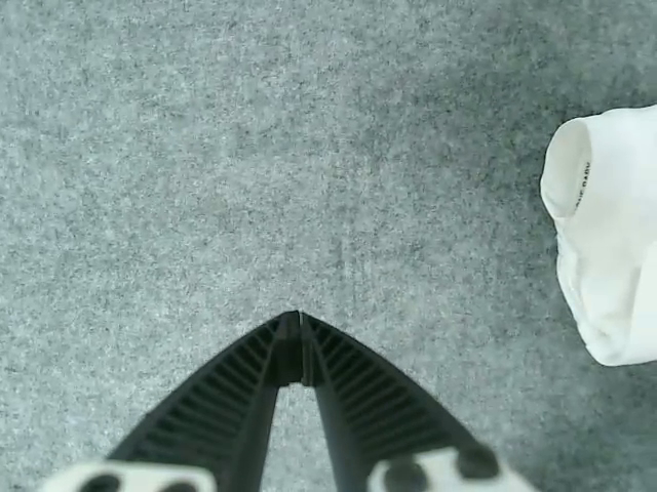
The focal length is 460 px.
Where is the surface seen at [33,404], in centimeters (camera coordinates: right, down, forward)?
(-18.8, 10.1, 29.7)

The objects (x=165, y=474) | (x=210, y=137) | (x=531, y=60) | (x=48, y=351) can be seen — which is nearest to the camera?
(x=165, y=474)

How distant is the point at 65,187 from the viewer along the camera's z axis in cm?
27.9

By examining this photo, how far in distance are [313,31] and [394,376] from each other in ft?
0.675

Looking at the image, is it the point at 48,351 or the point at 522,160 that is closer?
the point at 522,160

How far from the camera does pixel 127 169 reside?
27.1 cm

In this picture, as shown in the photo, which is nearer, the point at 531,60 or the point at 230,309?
the point at 531,60

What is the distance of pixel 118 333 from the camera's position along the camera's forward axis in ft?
0.932

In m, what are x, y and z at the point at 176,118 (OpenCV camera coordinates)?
(-0.085, -0.073, 0.264)

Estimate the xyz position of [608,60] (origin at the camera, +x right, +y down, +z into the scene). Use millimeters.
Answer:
(139, -92, 229)

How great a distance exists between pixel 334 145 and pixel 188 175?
0.282 ft

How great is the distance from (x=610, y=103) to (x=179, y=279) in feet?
0.818

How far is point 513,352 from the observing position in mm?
251

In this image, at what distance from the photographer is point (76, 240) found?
0.282 meters

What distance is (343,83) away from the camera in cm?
24.7

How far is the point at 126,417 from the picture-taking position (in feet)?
0.948

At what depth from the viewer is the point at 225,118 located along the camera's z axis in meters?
0.260

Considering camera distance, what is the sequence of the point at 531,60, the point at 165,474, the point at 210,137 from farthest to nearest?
the point at 210,137 > the point at 531,60 > the point at 165,474

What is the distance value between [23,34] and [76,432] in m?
0.245

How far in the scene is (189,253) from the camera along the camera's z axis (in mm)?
272

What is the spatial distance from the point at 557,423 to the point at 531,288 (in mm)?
76

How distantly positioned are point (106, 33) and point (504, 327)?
27.7cm

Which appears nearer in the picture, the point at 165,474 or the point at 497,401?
the point at 165,474
